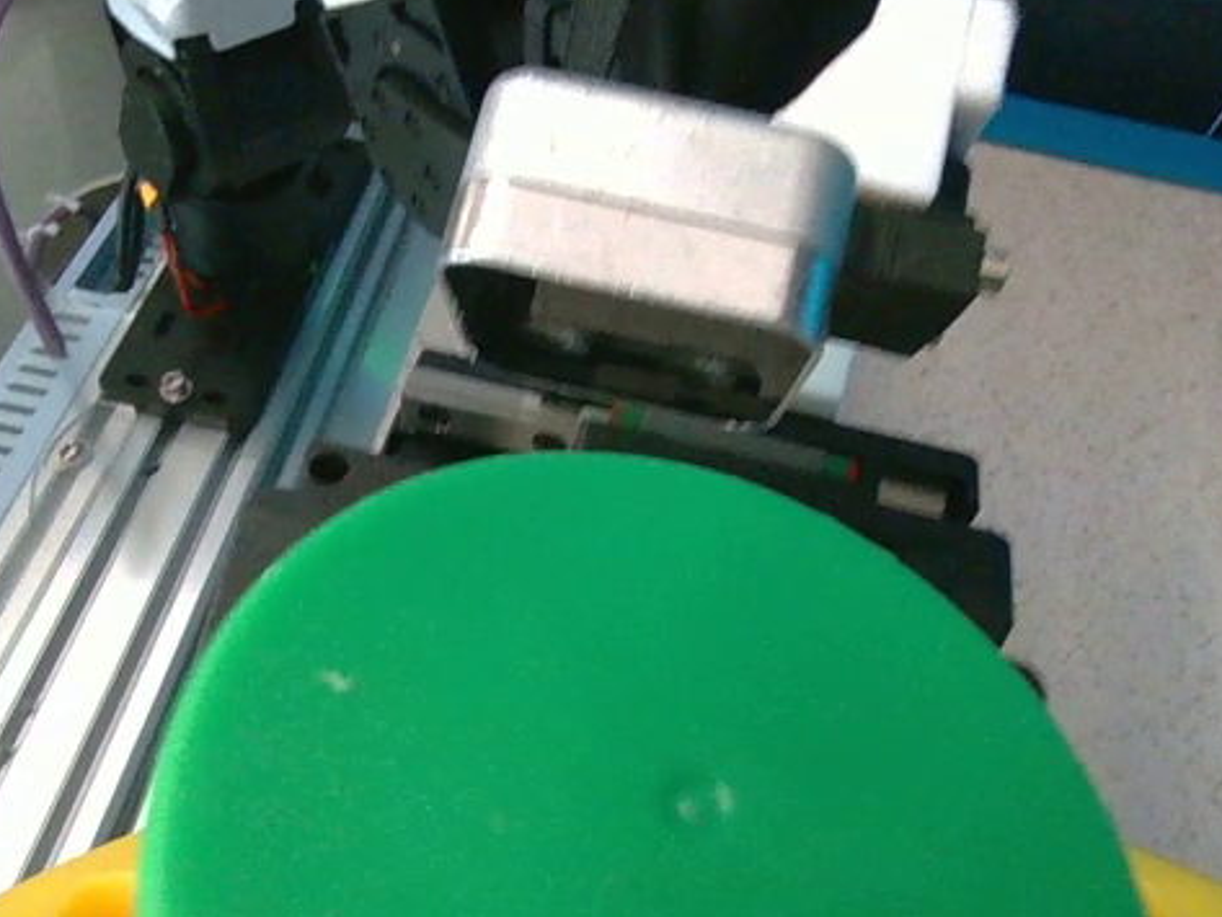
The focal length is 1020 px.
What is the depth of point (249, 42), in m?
0.36
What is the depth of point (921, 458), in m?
0.16
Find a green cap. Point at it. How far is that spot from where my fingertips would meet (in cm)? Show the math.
Where the fingertips would meet: pixel (610, 840), depth ≈ 9.3 cm
Green cap: pixel (587, 765), depth ≈ 5.3 cm
Forward = object depth - fingertip depth = 5.3 - 9.3 = -4.0 cm
Right of the fingertips ≈ -0.2 cm
Down from the fingertips ≈ -1.9 cm
Straight-line distance = √(forward² + right² + down²) = √((-4.0)² + (-0.2)² + (-1.9)²) = 4.4 cm
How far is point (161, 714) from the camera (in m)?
0.38
